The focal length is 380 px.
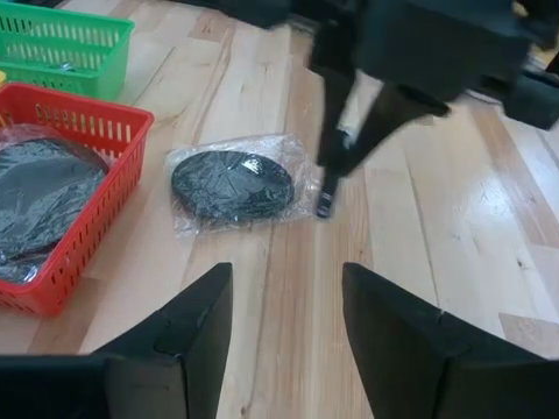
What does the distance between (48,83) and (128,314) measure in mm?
198

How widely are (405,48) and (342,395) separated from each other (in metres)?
0.179

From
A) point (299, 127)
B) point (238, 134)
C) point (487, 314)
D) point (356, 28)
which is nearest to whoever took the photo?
point (356, 28)

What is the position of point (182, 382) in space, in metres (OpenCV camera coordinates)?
(-0.014, 0.025, 0.054)

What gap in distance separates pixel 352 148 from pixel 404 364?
182 millimetres

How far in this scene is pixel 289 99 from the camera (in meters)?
0.418

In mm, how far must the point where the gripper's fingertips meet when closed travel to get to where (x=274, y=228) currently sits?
179

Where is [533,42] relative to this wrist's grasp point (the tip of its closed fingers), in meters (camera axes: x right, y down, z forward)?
(0.086, -0.079, 0.027)

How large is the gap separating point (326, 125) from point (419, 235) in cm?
13.4

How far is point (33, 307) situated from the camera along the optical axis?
191mm

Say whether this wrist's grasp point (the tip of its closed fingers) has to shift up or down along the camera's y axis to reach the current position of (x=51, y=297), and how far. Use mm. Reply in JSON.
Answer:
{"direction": "down", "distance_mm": 27}

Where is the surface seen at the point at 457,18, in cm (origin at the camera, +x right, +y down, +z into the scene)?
(6.1, -6.6, 13.2)

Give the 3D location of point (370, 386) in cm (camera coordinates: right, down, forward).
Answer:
(2.1, 4.1, 8.7)

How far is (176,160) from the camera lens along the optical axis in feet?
1.057

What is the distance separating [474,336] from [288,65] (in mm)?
455

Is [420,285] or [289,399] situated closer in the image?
[289,399]

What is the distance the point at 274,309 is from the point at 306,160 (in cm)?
15.8

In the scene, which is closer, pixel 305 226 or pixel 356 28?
pixel 356 28

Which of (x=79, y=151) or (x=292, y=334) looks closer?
(x=292, y=334)

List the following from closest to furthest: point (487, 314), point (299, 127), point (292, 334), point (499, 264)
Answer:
point (292, 334)
point (487, 314)
point (499, 264)
point (299, 127)

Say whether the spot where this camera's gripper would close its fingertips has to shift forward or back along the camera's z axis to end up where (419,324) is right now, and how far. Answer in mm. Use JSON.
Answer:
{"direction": "back", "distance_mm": 39}

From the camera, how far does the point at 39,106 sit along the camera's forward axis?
0.268m

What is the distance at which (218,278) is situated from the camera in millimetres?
91

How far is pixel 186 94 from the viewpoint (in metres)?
0.393

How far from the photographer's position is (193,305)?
2.93 inches

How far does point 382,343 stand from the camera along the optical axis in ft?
0.266

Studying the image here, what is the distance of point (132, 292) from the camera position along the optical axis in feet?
0.757
